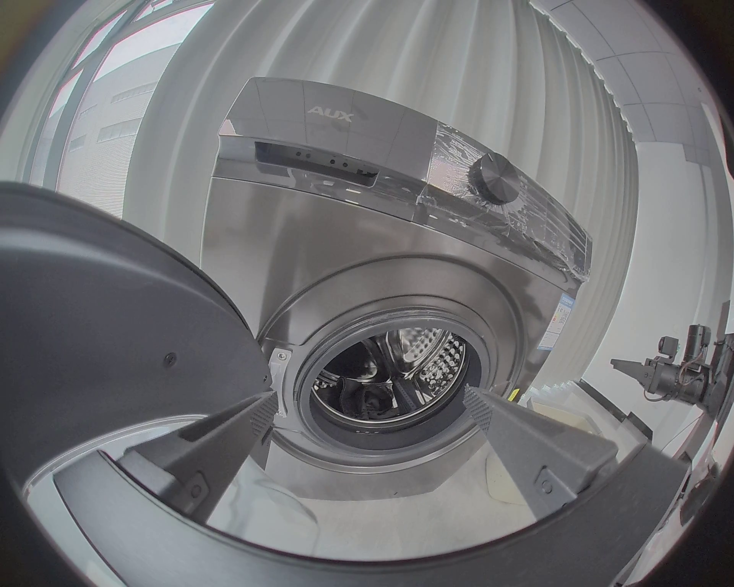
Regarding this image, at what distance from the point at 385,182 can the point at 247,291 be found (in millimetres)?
179

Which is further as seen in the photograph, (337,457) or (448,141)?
(337,457)

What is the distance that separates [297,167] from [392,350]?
0.538m

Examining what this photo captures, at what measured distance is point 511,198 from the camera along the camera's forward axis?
0.174 meters

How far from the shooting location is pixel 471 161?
0.560ft

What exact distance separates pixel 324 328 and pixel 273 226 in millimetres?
124

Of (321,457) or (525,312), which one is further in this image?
(321,457)

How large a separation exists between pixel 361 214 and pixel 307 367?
0.192 m

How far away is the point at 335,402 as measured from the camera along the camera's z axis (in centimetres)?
43.3

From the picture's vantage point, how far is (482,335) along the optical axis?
0.848ft

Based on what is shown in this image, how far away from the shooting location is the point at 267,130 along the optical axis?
0.137 m

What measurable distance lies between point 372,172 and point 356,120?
2.18 inches

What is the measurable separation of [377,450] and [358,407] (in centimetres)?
11.1

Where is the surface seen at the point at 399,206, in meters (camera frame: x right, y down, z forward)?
(0.031, -0.084, 0.181)

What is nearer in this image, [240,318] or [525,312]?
[240,318]

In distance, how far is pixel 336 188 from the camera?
0.170m

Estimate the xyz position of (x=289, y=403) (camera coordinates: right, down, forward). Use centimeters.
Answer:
(-11.2, 16.0, 25.6)

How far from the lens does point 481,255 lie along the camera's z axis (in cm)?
20.8

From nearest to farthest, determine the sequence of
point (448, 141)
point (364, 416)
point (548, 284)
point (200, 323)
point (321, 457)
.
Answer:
point (200, 323)
point (448, 141)
point (548, 284)
point (321, 457)
point (364, 416)

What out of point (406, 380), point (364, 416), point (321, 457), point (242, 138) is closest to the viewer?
point (242, 138)

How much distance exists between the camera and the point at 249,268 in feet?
0.612

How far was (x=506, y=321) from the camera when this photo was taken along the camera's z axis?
0.831 feet

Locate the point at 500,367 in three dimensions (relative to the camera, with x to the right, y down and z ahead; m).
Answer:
(0.230, 0.127, 0.290)
